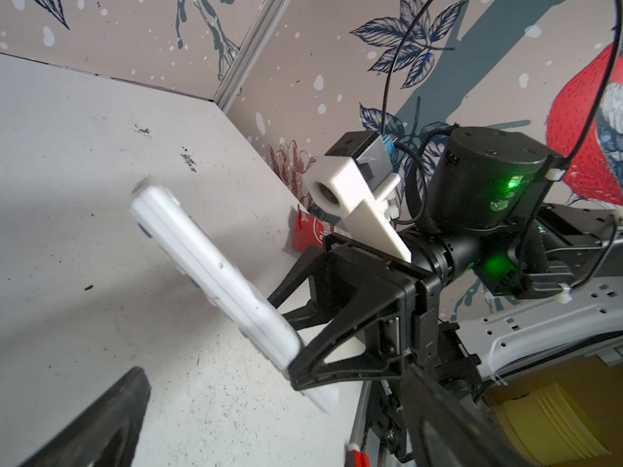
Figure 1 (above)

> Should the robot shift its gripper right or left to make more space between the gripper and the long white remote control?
Right.
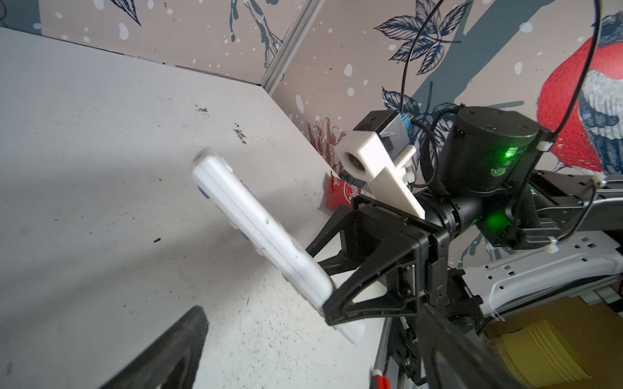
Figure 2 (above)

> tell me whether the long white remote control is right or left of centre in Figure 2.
Left.
